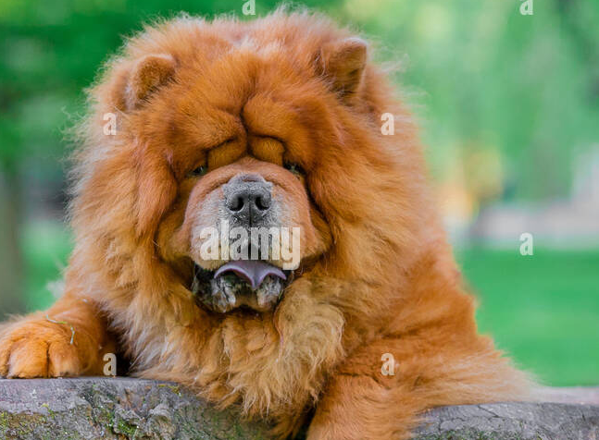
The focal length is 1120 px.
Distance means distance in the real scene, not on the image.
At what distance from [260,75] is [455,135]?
1386 centimetres

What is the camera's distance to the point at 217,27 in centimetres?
390

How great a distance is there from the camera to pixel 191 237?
3342 mm

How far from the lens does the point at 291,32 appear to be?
12.6 feet

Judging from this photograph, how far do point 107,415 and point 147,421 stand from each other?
12 cm

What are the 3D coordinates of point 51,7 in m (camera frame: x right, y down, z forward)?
(-2.55, -2.18, 11.56)

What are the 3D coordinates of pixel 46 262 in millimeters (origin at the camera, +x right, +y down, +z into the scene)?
(-4903, 832, 21512)

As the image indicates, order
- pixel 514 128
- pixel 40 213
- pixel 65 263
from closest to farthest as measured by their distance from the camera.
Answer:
pixel 65 263 < pixel 514 128 < pixel 40 213

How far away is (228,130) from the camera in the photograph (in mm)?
3437

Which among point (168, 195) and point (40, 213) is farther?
point (40, 213)

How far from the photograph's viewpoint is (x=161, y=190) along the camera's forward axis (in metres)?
3.45

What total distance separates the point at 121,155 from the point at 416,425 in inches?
50.0

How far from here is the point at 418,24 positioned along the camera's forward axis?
1710 cm

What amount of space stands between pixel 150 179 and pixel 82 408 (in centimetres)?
74

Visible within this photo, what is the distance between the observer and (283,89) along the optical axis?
350 centimetres

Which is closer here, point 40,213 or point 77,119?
point 77,119

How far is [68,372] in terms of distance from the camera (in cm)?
351

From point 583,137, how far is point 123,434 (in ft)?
43.8

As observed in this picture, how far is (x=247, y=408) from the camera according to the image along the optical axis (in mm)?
3474

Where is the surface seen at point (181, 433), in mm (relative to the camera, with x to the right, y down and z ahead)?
(-352, 642, 3314)

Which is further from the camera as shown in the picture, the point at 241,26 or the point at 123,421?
the point at 241,26

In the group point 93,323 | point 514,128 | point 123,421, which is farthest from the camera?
point 514,128

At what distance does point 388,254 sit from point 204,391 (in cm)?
74
